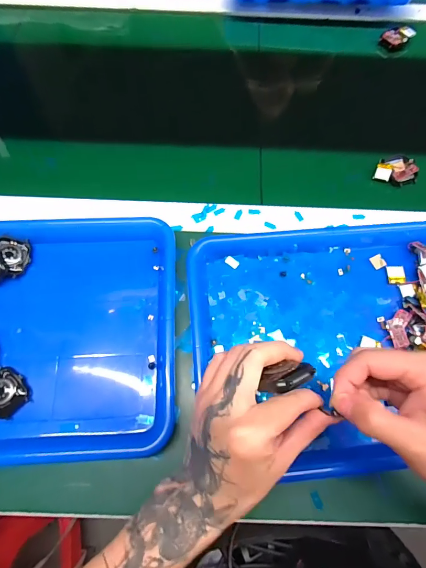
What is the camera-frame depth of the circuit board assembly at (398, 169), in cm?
44.8
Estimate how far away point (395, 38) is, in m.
0.541
